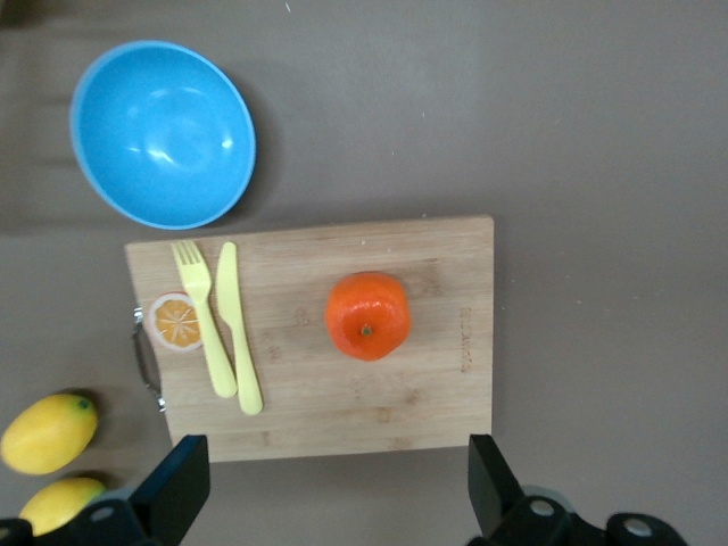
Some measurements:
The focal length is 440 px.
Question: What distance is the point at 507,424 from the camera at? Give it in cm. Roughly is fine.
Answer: I'd estimate 47 cm.

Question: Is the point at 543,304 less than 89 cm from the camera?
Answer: Yes.

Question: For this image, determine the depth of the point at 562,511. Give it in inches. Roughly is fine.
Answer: I'd say 4 in.

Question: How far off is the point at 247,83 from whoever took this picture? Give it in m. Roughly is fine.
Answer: Depth: 0.37 m.

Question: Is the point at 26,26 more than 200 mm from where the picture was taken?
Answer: Yes.

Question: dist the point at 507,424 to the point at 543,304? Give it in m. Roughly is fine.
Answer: Roughly 0.14 m.

